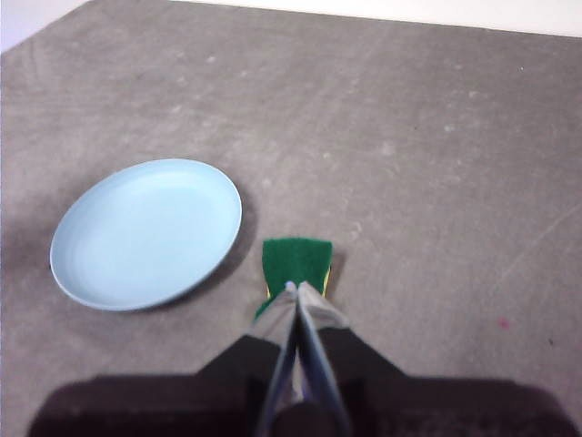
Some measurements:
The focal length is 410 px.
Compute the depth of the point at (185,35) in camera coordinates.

768 mm

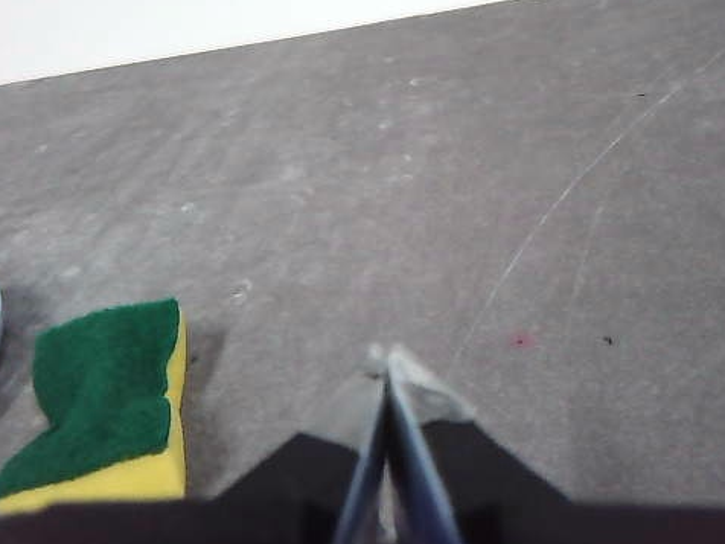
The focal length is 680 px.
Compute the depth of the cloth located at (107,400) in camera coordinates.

287 mm

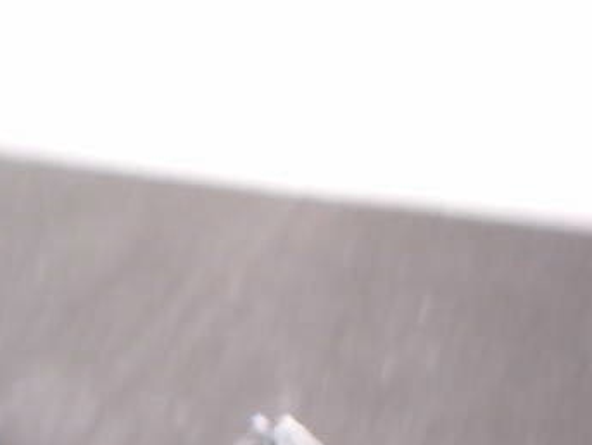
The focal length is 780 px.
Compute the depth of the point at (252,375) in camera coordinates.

567 mm

